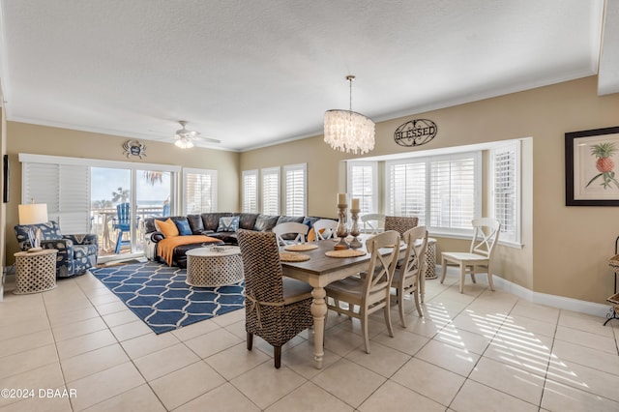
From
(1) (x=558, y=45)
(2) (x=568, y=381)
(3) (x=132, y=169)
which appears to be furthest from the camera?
(3) (x=132, y=169)

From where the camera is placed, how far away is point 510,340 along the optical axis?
2.68 meters

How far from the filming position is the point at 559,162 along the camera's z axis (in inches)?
135

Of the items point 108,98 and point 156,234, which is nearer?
point 108,98

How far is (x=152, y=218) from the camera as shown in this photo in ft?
21.0

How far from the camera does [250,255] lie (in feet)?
7.61

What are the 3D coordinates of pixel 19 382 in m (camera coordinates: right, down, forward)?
(-2.06, 1.26, 2.07)

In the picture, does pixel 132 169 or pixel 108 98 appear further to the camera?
pixel 132 169

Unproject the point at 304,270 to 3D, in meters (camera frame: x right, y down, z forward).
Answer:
(-0.04, 0.50, 2.26)

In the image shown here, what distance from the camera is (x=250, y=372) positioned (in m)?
2.21

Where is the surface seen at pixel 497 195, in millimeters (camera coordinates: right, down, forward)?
(2851, -154, 4410)

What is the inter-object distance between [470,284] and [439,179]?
1.78 meters

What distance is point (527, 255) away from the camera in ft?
12.3

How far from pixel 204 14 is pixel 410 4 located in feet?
5.22

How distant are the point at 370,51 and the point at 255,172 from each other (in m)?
5.40

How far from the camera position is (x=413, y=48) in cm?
279

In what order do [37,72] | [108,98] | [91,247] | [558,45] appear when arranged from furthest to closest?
[91,247]
[108,98]
[37,72]
[558,45]

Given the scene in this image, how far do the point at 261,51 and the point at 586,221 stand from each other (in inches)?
157

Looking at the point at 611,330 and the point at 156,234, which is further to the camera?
the point at 156,234

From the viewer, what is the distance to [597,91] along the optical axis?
3.17 m

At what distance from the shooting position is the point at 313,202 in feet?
21.0

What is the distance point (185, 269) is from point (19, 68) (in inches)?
139

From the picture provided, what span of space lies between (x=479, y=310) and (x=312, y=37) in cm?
345
